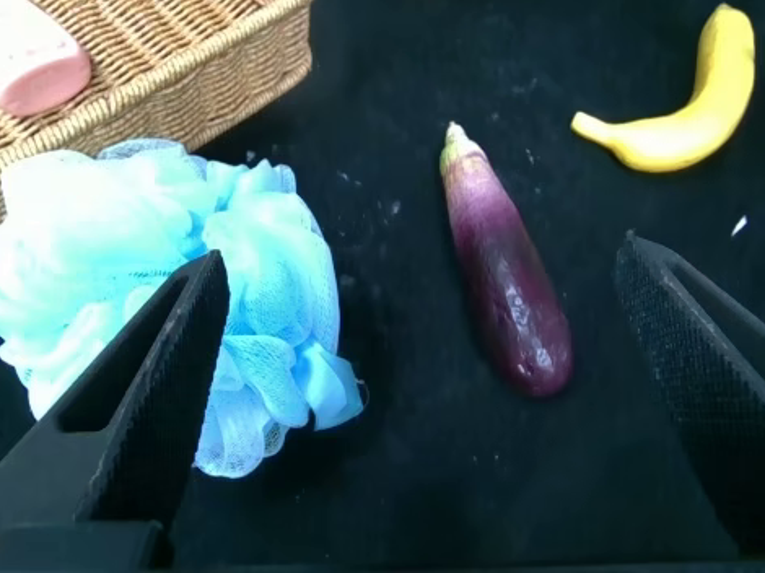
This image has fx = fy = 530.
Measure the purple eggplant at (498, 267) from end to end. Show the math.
Real size ≈ 15.5 cm
Opposite edges: (446, 142), (551, 394)
Size in the image = √((551 − 446)² + (394 − 142)²) = 273 px
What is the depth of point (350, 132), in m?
0.326
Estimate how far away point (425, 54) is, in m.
0.358
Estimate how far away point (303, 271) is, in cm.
19.7
